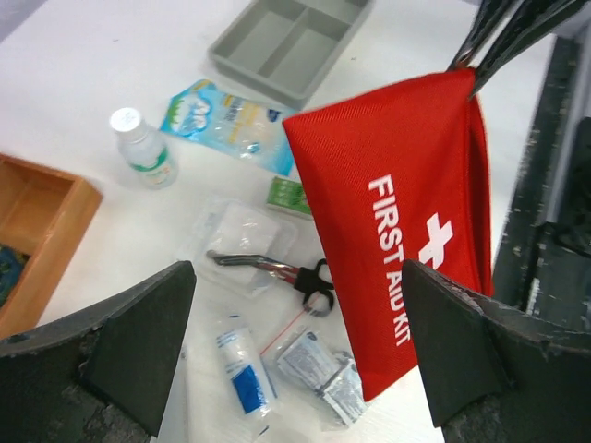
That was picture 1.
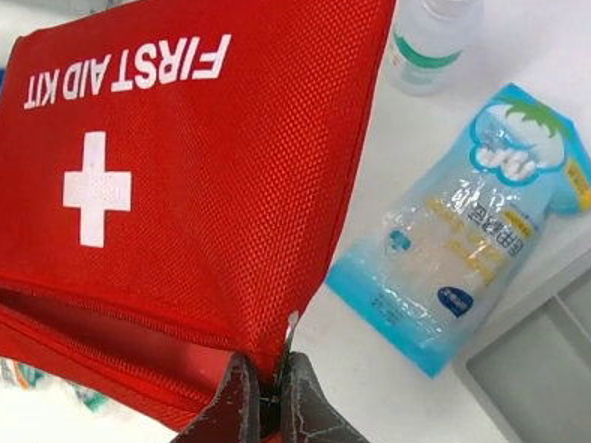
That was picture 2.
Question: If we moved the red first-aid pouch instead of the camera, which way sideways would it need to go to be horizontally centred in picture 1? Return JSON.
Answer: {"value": "left"}

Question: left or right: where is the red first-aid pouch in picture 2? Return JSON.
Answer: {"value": "left"}

